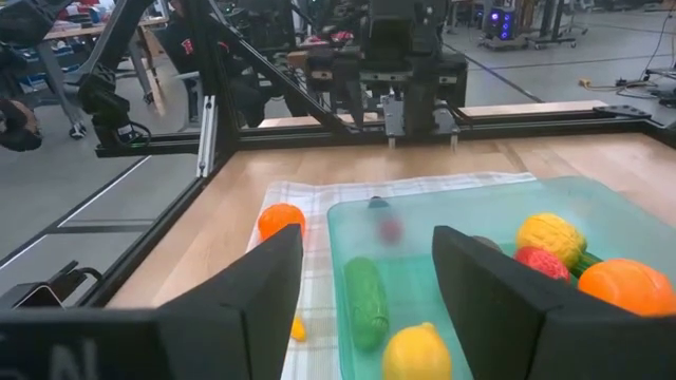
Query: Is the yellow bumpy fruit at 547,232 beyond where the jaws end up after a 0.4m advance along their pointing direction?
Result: No
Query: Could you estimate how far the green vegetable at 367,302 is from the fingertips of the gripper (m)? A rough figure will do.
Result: That's about 0.17m.
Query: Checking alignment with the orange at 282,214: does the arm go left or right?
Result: Left!
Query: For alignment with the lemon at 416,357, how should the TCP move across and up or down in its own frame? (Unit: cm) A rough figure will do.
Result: Move 4cm right and 11cm down.
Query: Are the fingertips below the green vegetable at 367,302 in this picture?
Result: No.
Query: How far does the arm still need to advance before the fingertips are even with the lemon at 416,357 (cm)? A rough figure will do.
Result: The lemon at 416,357: 6cm.
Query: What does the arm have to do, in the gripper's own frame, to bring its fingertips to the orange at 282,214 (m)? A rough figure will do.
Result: Go 0.07m left, 0.10m down and 0.24m forward.
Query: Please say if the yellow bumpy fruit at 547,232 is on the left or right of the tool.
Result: right
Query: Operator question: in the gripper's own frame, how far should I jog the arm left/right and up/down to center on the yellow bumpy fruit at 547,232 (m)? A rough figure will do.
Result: It's 0.17m right and 0.09m down.
